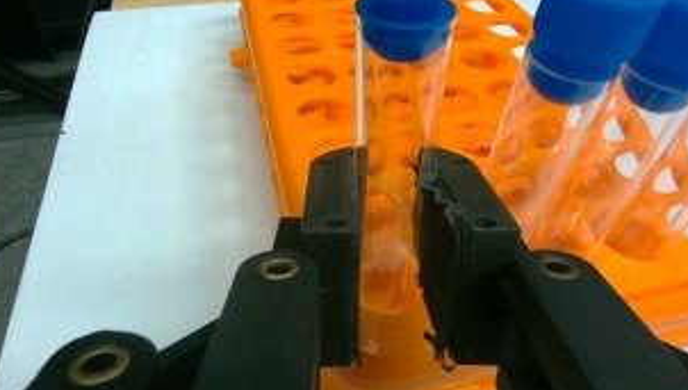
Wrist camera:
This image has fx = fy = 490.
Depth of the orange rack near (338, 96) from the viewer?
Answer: 16.9 cm
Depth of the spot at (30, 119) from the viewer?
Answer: 120.4 cm
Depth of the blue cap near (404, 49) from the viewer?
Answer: 6.5 cm
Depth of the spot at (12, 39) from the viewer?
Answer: 113.5 cm
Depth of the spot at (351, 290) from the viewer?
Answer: 8.0 cm
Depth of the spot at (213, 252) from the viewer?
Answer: 18.2 cm
